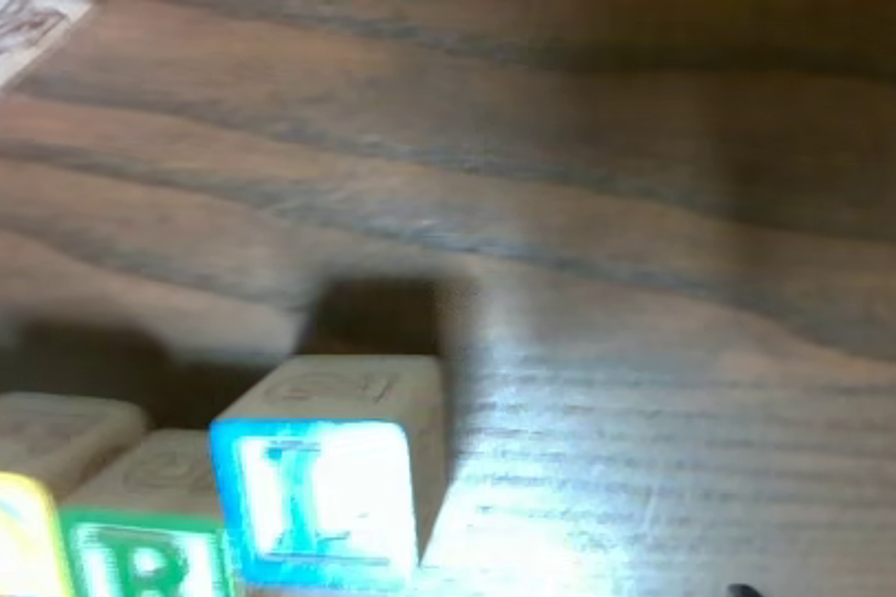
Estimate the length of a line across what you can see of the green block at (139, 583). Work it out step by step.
Physical span: about 2.9 cm
Edges: (72, 580), (235, 588)
Span in pixels = sqrt((235 - 72)^2 + (588 - 580)^2) = 163 px
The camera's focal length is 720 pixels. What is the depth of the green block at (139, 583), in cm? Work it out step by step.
Depth = focal length * physical span / span in pixels = 720 * 2.9 / 163 = 12.8 cm
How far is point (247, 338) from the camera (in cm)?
13.5
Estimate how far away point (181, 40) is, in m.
0.117
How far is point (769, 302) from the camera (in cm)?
12.8
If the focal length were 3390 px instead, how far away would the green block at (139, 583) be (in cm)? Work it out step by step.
Depth = focal length * physical span / span in pixels = 3390 * 2.9 / 163 = 60.3 cm
